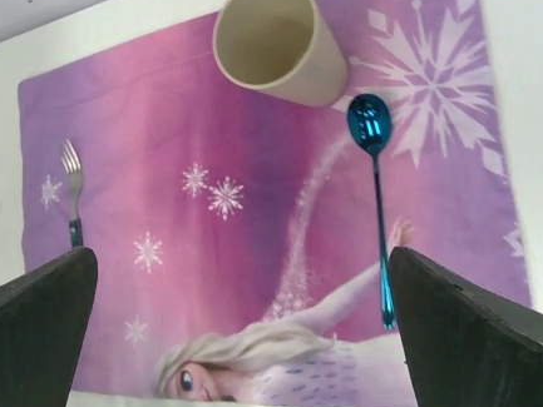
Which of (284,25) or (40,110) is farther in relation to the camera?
(40,110)

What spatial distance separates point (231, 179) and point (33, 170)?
0.996ft

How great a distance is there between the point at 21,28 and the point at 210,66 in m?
0.332

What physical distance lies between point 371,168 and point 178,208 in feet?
0.692

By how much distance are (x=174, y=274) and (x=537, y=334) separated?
471mm

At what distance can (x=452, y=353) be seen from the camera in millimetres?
107

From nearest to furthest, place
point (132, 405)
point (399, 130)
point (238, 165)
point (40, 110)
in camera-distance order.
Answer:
point (399, 130)
point (238, 165)
point (132, 405)
point (40, 110)

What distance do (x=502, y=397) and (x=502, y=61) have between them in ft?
1.286

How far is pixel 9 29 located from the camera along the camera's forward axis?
0.669 m

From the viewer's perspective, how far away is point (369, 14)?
461 millimetres

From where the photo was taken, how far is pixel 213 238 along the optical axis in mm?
512

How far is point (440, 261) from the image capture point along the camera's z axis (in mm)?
424

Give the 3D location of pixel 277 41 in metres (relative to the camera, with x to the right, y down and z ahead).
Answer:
(0.006, -0.147, 0.442)

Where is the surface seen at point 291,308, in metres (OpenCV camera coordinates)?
(0.019, 0.101, 0.477)

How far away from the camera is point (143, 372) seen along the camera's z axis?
1.788 feet

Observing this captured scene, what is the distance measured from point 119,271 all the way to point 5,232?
21.4 cm

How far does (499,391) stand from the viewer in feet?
0.290

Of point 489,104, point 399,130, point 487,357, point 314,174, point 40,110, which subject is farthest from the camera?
point 40,110

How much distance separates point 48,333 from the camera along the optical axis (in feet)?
0.367

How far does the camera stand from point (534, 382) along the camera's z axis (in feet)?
0.255

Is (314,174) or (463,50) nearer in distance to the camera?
(463,50)

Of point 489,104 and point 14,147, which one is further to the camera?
point 14,147

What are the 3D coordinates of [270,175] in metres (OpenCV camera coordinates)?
(-0.002, -0.028, 0.492)
